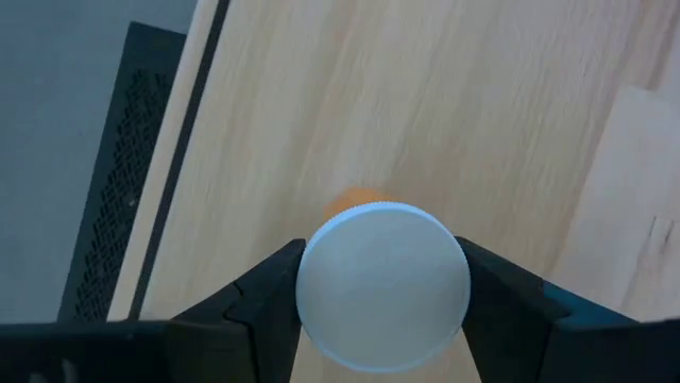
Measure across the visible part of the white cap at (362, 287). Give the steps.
Physical size: about 4.3 cm
Edges: (296, 287), (470, 287)
Apparent size = 470 - 296 = 174 px
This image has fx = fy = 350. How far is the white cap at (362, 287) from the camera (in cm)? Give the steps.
Distance from the camera = focal length * physical size / apparent size = 350 * 4.3 / 174 = 8.6 cm
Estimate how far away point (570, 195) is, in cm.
16.6
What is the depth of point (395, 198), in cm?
17.6
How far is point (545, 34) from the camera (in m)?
0.17
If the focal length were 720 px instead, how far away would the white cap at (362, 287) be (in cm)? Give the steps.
Distance from the camera = focal length * physical size / apparent size = 720 * 4.3 / 174 = 17.8 cm
